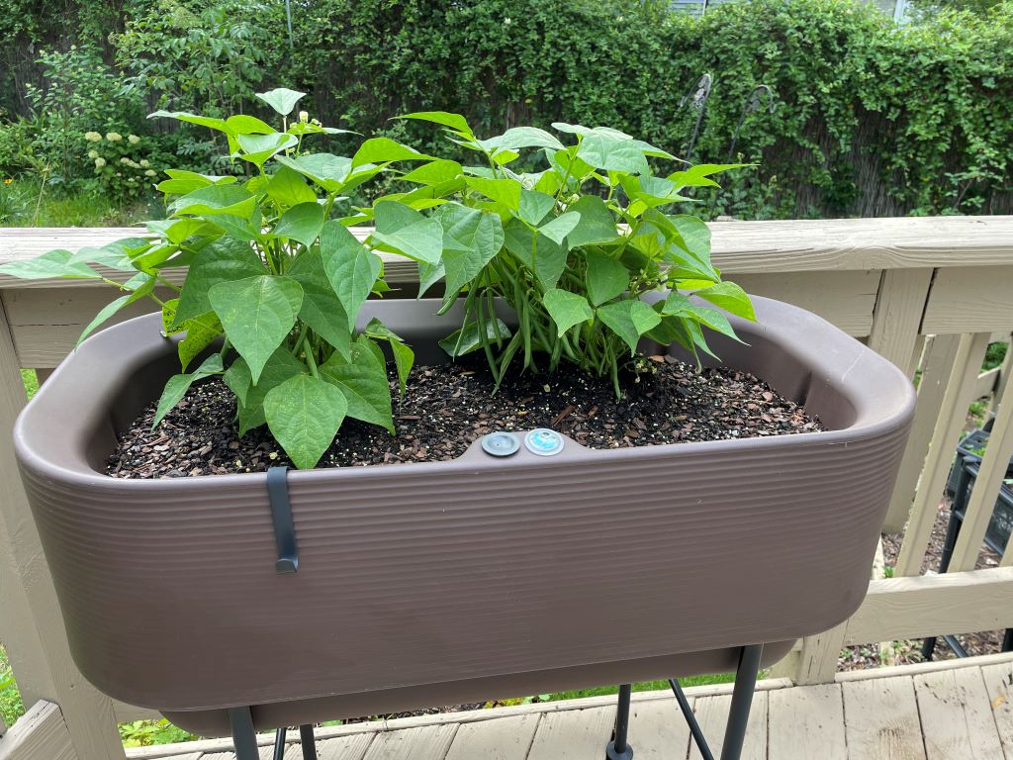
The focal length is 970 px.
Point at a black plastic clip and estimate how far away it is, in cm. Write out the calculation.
Location: (282, 520)
Edges: (276, 467), (289, 572)
Size in the image = sqrt((289 - 276)^2 + (572 - 467)^2) = 106 px
Real size: about 9.8 cm
Distance = focal length * real size / size in the image = 970 * 9.8 / 106 = 89.7 cm
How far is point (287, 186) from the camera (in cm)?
97.8
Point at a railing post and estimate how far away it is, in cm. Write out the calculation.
Location: (899, 339)
Edges: (893, 532), (901, 270)
Size in the image = sqrt((901 - 893)^2 + (532 - 270)^2) = 262 px
Real size: about 41.6 cm
Distance = focal length * real size / size in the image = 970 * 41.6 / 262 = 154.0 cm
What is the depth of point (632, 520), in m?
0.979
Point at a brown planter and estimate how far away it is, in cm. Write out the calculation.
Location: (459, 547)
Edges: (51, 572), (884, 511)
Size in the image = sqrt((884 - 51)^2 + (572 - 511)^2) = 835 px
Real size: about 83.7 cm
Distance = focal length * real size / size in the image = 970 * 83.7 / 835 = 97.2 cm
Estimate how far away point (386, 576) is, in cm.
95.1
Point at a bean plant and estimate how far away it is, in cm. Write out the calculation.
Location: (568, 248)
Edges: (386, 197), (754, 315)
Size in the image = sqrt((754 - 386)^2 + (315 - 197)^2) = 386 px
Real size: about 43.0 cm
Distance = focal length * real size / size in the image = 970 * 43.0 / 386 = 108.1 cm
